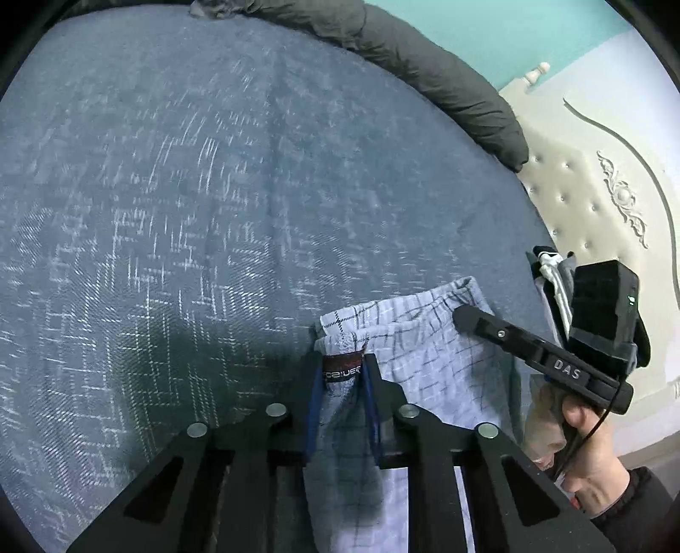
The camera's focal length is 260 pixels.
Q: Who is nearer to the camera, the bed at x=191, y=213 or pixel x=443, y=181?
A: The bed at x=191, y=213 is closest.
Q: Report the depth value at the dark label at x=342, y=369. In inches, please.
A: The depth is 4.8 inches.
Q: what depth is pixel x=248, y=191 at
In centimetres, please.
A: 14.0 centimetres from the camera.
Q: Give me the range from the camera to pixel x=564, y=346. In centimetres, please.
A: Roughly 40.0 centimetres.
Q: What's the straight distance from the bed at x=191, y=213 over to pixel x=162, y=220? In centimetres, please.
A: My estimate is 1.7 centimetres.
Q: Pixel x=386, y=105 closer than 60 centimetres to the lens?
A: yep
